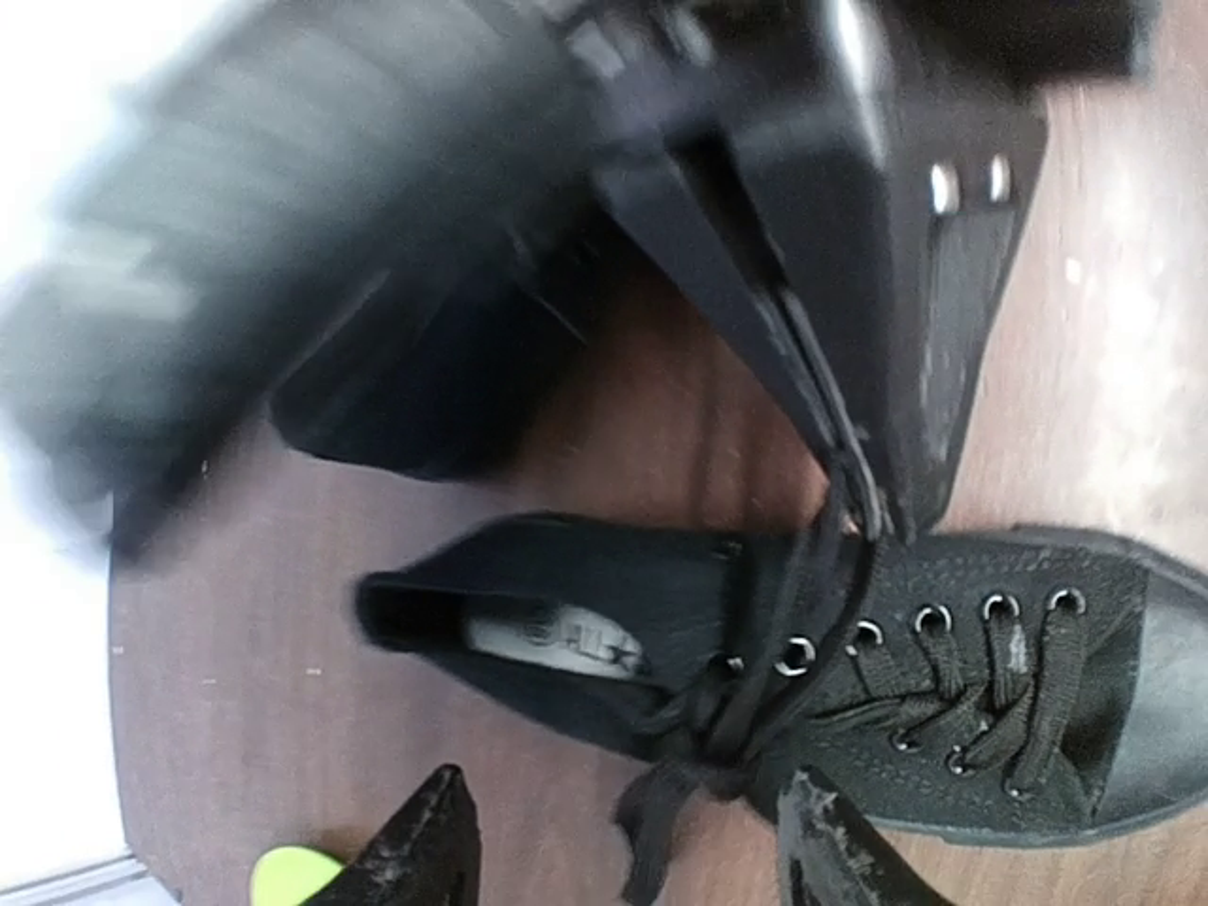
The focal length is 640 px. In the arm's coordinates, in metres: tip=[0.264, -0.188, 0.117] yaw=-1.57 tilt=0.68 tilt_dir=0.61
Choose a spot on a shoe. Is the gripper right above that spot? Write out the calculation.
Shoe: at (1001, 687)
Going straight down, the gripper lands at: (694, 745)
Gap right in the picture ≈ 0.065 m
Gap up in the picture ≈ 0.008 m
Picture right, in the arm's axes = (cos(yaw), sin(yaw)) = (cos(-1.57), sin(-1.57)) = (0.001, -1.000)
Picture up, in the arm's axes = (-sin(yaw), cos(yaw)) = (1.000, 0.001)
Move = gap right × picture right + gap up × picture up = 0.065 × (0.001, -1.000) + 0.008 × (1.000, 0.001) = (0.008, -0.065) m
New position = tip + move = (0.264, -0.188) + (0.008, -0.065) = (0.272, -0.253) m
Distance to move = √(0.008² + (-0.065)²) = 0.065 m
Lined up (within 0.02 m)? 0.065 ≥ 0.02, so no
